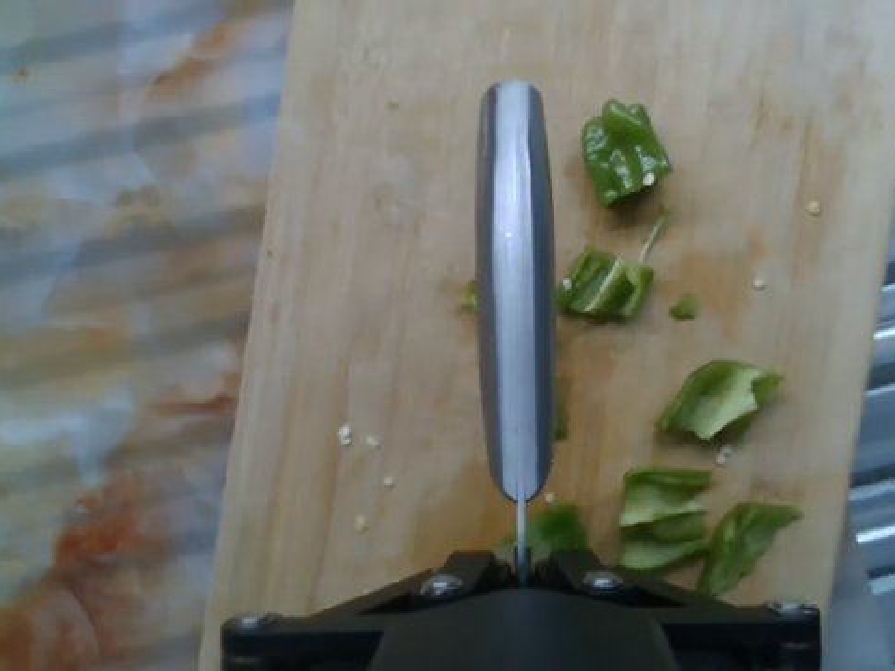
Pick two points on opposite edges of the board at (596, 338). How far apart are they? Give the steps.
Physical size ≈ 23.5 cm
Edges: (256, 289), (866, 378)
Apparent size = √((866 - 256)² + (378 - 289)²) = 616 px
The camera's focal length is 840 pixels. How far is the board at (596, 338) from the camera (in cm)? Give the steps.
Depth = focal length · physical size / apparent size = 840 · 23.5 / 616 = 32.0 cm
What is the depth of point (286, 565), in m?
0.322
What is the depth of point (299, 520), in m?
0.321
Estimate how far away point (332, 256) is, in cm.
31.5
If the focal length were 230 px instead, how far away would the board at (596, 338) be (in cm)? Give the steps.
Depth = focal length · physical size / apparent size = 230 · 23.5 / 616 = 8.8 cm
